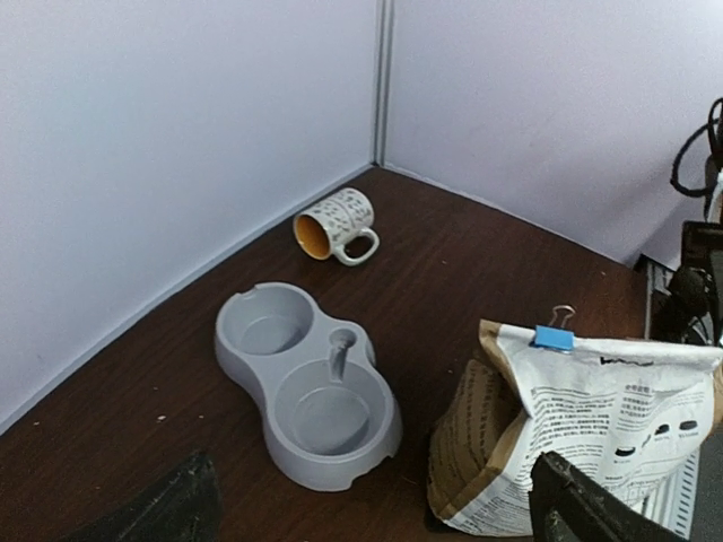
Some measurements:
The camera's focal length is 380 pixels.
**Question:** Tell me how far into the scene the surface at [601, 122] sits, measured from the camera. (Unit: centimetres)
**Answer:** 61.5 cm

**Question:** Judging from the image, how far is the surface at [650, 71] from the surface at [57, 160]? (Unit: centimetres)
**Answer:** 95.4 cm

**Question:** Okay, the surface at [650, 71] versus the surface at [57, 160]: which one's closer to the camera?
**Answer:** the surface at [57, 160]

